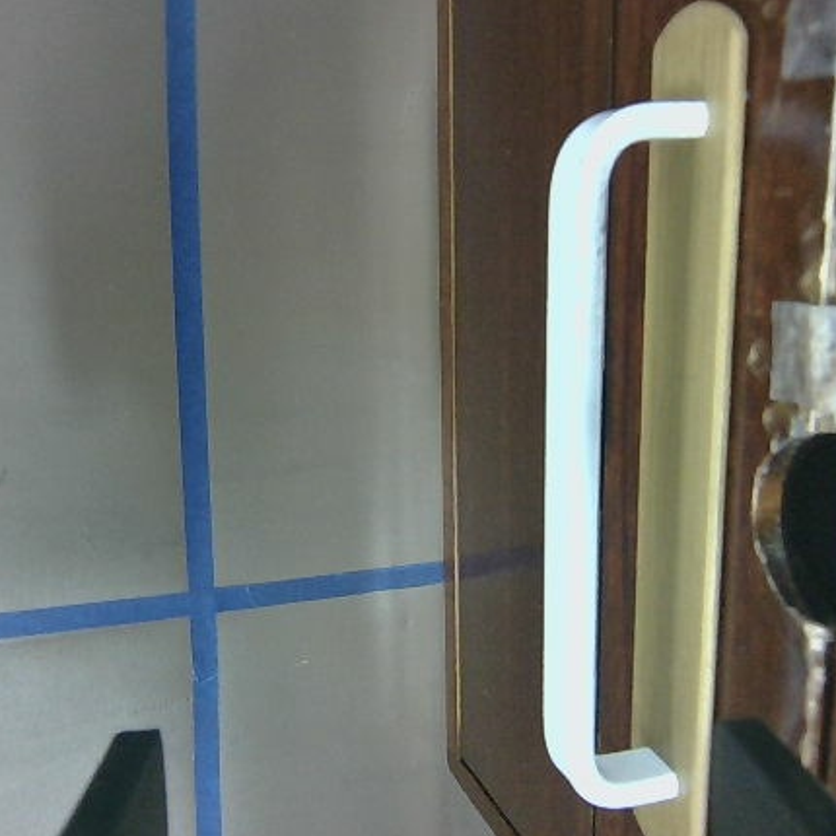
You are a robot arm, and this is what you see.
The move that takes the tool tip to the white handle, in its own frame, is fifty millimetres to the right, thirty-six millimetres down and fifty-seven millimetres forward.
